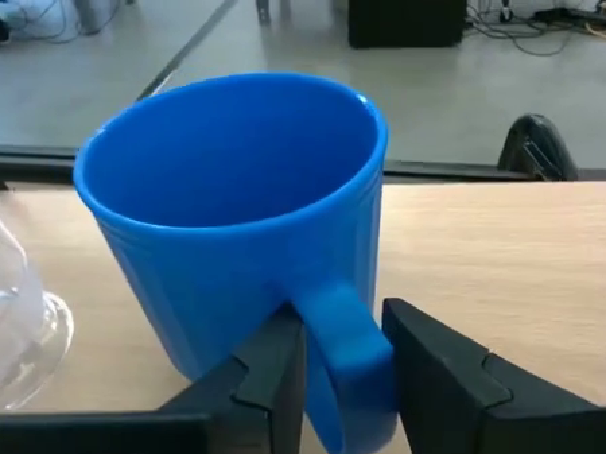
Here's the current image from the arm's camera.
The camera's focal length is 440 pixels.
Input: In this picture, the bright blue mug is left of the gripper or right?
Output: left
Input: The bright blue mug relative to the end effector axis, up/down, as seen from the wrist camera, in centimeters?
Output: up: 2.0
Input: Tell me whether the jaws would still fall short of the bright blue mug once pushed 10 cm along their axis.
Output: no
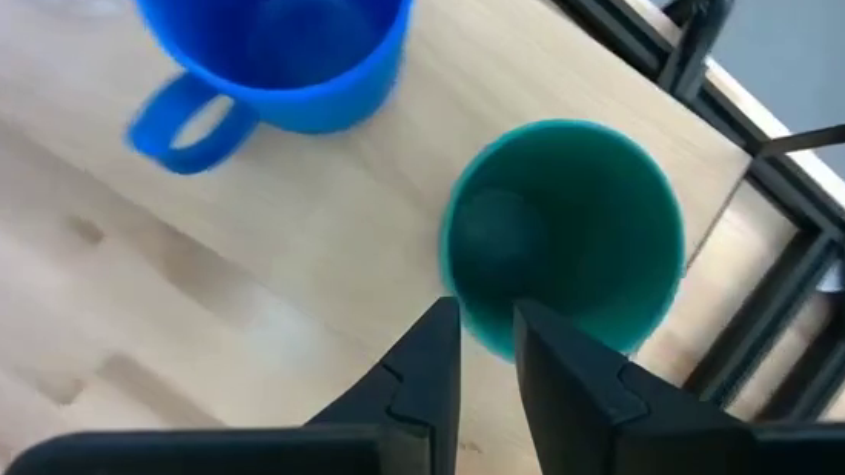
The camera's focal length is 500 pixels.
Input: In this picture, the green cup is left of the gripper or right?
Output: right
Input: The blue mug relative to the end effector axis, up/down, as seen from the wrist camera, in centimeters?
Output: up: 6.3
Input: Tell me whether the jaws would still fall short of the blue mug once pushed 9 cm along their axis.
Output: yes
